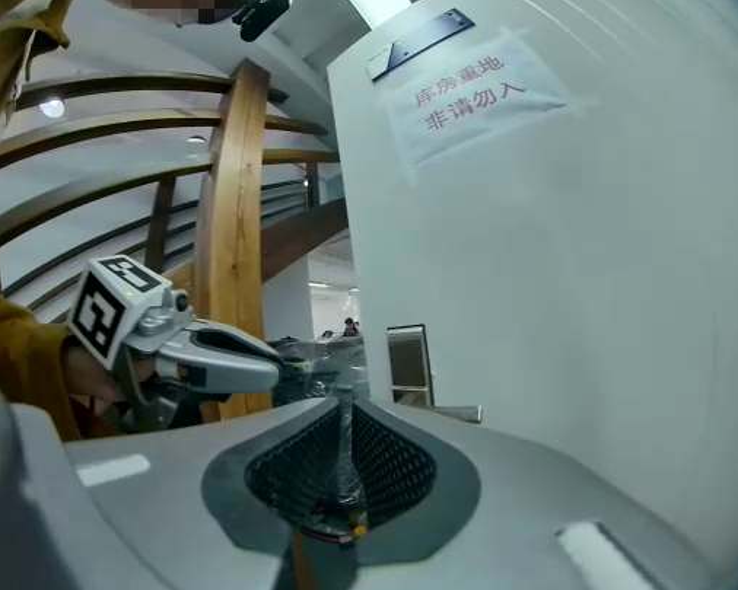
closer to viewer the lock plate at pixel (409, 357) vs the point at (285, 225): The lock plate at pixel (409, 357).
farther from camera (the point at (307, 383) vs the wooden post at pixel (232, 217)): The point at (307, 383).
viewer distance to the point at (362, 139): 43.1 cm.
